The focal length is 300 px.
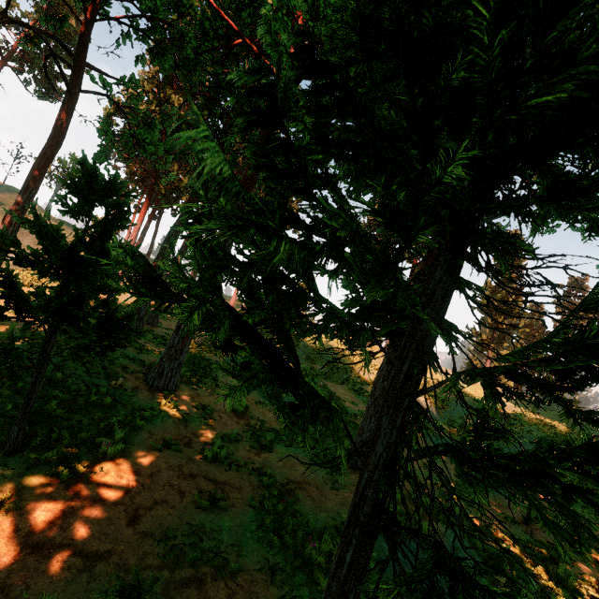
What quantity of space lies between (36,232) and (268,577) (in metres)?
7.98

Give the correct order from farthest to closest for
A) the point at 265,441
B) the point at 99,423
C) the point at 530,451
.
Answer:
the point at 265,441, the point at 99,423, the point at 530,451

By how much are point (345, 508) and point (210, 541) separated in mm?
3463

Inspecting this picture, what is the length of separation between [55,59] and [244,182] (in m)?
7.11

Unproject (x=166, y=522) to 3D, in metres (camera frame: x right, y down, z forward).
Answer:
(-2.62, 4.39, 5.89)

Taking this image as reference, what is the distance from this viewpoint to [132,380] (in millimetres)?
10766

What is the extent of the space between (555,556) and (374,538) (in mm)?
13387

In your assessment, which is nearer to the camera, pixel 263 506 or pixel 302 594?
pixel 302 594

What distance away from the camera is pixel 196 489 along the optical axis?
7008mm

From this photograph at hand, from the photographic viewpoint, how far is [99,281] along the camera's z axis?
7.36m

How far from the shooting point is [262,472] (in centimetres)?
816

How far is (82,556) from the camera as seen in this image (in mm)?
4801

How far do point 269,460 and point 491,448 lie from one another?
6.81 metres

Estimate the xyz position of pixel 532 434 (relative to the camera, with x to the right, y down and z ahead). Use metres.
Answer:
(16.98, 9.87, 21.86)

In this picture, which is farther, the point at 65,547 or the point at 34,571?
the point at 65,547

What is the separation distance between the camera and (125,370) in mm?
11141

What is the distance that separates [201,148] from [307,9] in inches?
70.6

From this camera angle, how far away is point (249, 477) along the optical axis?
805cm

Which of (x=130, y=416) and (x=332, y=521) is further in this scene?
(x=130, y=416)

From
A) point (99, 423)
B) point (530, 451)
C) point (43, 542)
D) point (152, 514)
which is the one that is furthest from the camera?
point (99, 423)

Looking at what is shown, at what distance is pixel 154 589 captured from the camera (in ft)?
15.5

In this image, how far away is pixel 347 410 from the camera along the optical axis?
58.4 feet

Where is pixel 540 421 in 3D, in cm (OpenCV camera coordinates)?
(2137, 1083, 2656)
